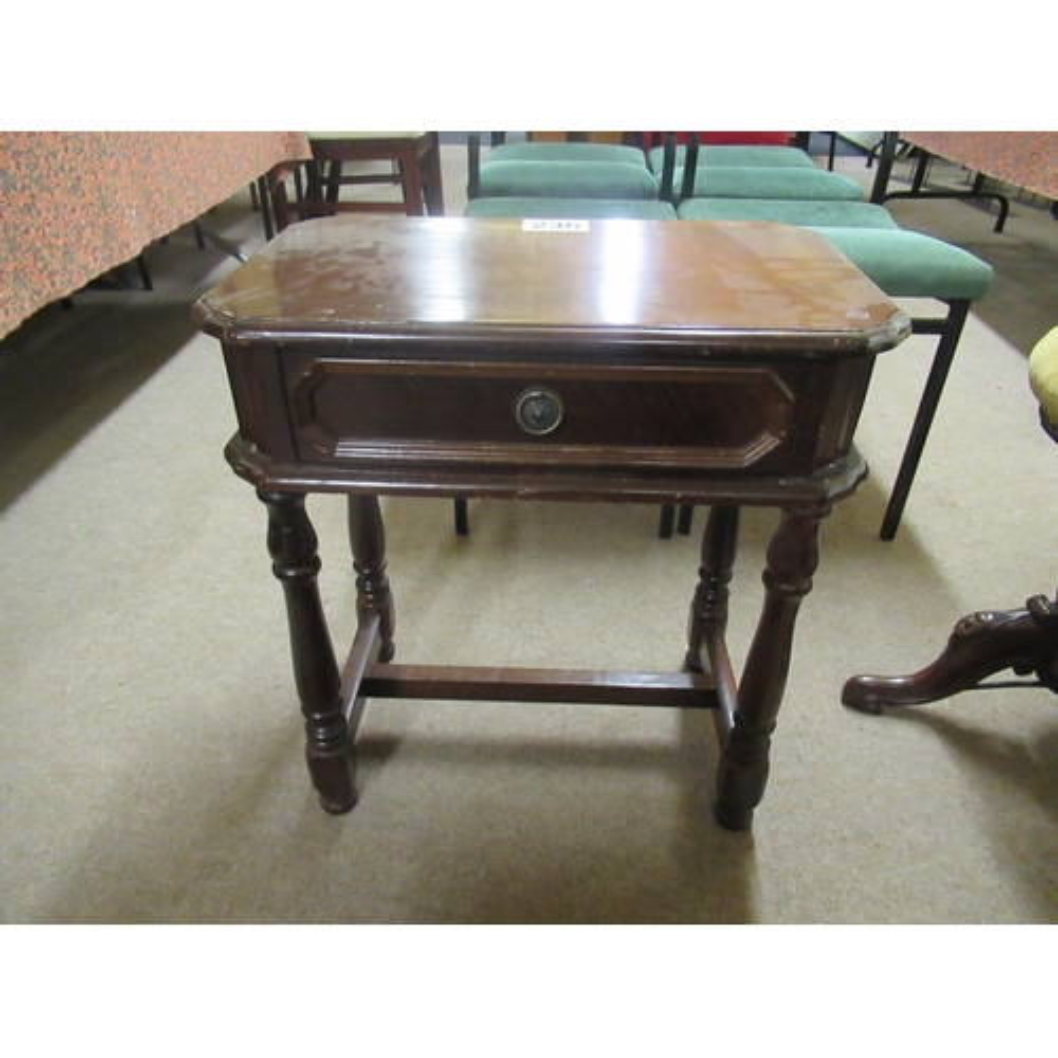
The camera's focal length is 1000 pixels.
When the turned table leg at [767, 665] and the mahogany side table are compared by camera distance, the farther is the turned table leg.
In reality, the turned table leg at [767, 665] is 37 millimetres wide.
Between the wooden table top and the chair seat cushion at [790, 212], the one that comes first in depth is the wooden table top.
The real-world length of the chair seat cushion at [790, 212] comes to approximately 337 millimetres.
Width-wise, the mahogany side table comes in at 488 millimetres.
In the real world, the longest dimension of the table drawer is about 397 millimetres.
